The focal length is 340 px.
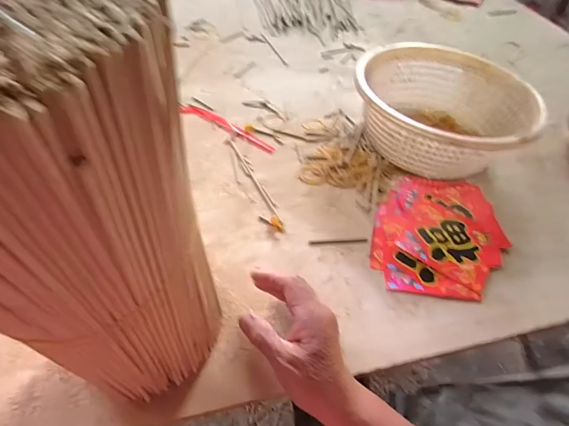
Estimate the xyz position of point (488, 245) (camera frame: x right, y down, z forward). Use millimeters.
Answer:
(269, 43, 448)

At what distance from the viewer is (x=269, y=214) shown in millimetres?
467

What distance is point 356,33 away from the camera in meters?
0.863

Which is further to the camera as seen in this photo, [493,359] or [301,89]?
[493,359]

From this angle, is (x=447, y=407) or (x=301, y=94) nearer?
(x=301, y=94)

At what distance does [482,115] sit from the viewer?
0.613 m

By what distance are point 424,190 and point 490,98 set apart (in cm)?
22.0

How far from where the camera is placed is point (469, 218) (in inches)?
19.17

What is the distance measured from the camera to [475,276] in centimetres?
42.2

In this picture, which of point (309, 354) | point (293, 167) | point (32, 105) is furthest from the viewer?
point (293, 167)

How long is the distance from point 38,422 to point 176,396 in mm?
117

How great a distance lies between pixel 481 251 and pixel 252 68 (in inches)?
22.08

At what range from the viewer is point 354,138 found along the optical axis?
578 mm

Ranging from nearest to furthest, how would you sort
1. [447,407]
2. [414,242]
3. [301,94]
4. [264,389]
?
[264,389], [414,242], [301,94], [447,407]

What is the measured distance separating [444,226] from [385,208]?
82 millimetres

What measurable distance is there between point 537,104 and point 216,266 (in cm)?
51.4

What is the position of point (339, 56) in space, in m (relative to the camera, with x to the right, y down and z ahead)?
(0.127, -0.360, 0.778)

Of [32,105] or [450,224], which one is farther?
[450,224]

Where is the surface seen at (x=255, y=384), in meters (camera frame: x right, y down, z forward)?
(-0.028, 0.163, 0.323)

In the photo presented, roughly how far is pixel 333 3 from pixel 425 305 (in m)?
0.869

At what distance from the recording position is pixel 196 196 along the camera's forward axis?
476 mm

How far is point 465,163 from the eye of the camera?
0.484 metres

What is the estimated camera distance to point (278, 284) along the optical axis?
32.0 centimetres
